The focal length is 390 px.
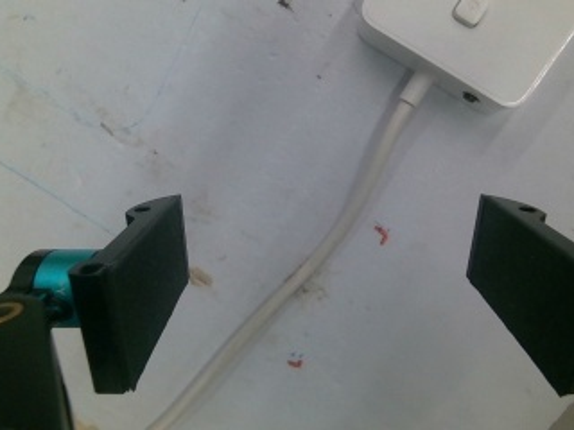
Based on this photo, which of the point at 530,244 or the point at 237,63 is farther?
the point at 237,63

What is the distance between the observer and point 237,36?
210 millimetres

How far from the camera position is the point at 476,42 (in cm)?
16.6

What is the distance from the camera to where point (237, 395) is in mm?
243

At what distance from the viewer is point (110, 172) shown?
234mm

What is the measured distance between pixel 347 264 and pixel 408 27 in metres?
0.122

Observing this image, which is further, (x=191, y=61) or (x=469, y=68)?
(x=191, y=61)

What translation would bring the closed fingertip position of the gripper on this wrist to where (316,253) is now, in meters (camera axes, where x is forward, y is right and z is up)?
(0.106, 0.005, -0.014)

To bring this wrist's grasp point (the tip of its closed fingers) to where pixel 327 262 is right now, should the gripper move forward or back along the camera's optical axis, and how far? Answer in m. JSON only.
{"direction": "forward", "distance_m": 0.107}

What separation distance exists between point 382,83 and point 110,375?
0.181 meters

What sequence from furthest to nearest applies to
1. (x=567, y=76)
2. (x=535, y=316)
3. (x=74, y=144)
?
(x=74, y=144) > (x=567, y=76) > (x=535, y=316)

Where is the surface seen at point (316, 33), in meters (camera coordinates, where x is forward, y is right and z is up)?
(0.203, 0.016, 0.095)

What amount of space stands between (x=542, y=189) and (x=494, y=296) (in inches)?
5.14

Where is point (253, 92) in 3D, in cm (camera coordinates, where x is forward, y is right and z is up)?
(21.3, -1.8, 6.7)

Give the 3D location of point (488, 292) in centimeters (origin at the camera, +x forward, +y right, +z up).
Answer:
(10.3, 5.4, -2.1)

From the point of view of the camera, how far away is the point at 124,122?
0.228 m

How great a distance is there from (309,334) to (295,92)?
0.453 feet

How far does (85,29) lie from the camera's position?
0.223m

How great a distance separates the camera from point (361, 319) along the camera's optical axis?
0.223m

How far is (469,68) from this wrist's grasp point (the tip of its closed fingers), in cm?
11.2

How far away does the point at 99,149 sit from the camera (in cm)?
23.3

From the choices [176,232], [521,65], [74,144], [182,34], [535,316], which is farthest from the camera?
[74,144]

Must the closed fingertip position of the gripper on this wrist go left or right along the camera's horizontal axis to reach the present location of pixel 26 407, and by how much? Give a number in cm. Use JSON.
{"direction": "left", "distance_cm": 4.4}

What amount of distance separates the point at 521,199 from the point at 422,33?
10.0 cm

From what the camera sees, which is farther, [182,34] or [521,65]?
[182,34]

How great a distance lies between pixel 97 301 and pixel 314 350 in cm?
17.9

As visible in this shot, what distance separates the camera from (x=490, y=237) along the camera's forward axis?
0.102 metres
